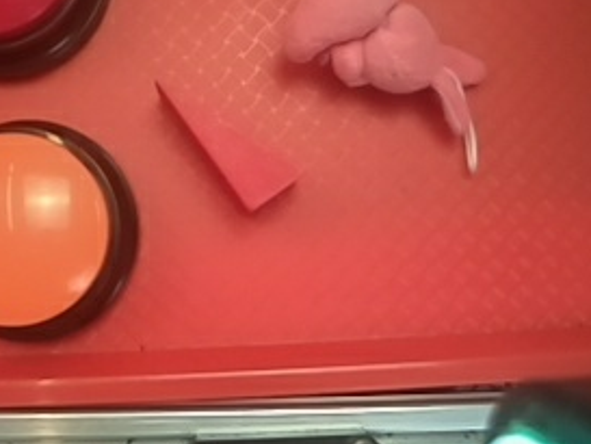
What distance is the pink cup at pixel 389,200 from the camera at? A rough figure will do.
No pink cup in view, so I can't say.
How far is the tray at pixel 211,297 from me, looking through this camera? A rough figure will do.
~28 cm
